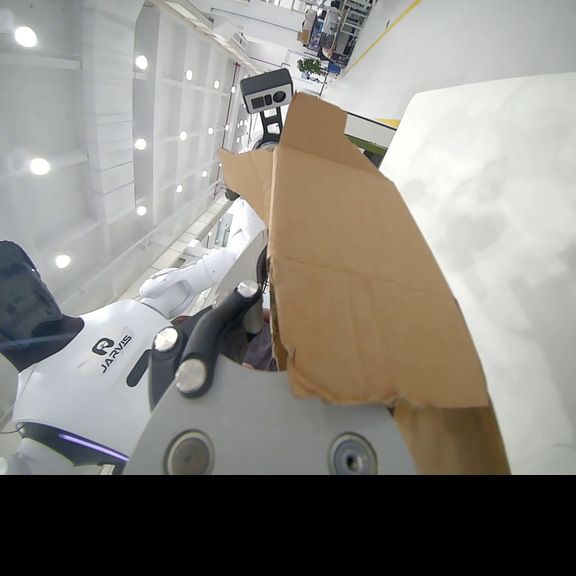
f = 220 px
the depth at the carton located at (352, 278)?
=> approx. 0.07 metres
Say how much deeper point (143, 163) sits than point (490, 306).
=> approx. 4.64 metres
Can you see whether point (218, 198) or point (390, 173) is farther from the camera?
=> point (218, 198)
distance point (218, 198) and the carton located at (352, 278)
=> approx. 8.02 metres
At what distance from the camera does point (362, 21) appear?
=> approx. 3.83 metres
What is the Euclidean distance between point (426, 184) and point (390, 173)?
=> approx. 0.15 metres
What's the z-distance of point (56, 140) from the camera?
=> approx. 3.22 metres
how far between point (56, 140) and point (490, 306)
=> approx. 5.12 metres
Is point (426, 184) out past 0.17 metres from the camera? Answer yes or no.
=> yes
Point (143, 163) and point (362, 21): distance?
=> approx. 5.48 metres
